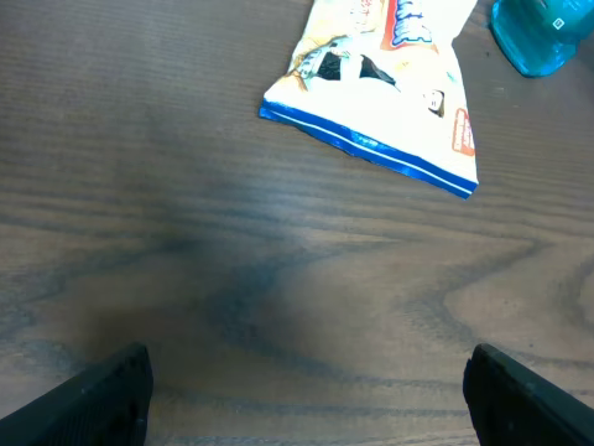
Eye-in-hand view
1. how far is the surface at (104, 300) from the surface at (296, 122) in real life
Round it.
13 cm
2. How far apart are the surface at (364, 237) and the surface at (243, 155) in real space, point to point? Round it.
8 cm
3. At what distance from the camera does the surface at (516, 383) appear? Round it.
7 cm
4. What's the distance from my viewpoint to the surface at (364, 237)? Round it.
22 cm
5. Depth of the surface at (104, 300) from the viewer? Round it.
18 cm
